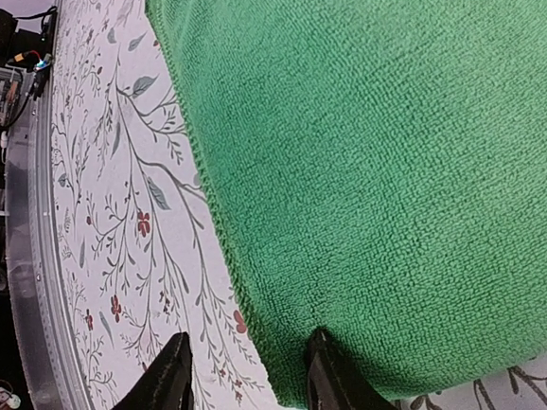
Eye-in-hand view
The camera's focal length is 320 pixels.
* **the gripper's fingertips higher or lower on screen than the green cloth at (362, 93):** lower
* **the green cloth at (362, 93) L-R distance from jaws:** 3.0 cm to the right
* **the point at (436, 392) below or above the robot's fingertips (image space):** below
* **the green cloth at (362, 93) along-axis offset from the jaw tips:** 2.0 cm
